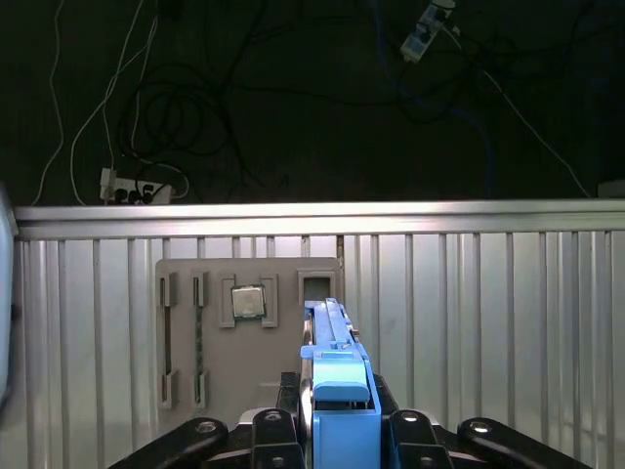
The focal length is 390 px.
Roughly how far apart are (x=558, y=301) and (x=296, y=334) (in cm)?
31.2

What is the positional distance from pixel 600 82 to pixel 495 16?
0.425m

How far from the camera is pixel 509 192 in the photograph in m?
1.301

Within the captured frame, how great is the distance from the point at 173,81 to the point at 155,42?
0.143 m

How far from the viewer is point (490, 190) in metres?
1.298

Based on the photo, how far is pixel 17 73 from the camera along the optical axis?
49.81 inches

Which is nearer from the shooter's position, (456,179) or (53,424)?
(53,424)

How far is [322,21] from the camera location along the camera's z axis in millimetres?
1264

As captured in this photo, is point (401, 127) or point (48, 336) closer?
point (48, 336)

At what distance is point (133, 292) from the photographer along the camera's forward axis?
1.448 ft

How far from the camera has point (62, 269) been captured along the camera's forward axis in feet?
1.442

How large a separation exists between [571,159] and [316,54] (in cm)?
93.5

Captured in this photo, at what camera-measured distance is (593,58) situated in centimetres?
130.1

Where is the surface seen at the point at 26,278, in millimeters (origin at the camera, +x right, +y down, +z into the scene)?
(-328, 45, 438)

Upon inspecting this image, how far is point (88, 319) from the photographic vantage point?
43.9cm

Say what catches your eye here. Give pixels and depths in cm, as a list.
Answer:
- disk (333, 328): 17.1 cm
- grey fixture tray (243, 366): 43.6 cm

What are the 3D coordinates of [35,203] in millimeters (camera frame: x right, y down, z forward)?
(-915, -119, 1262)
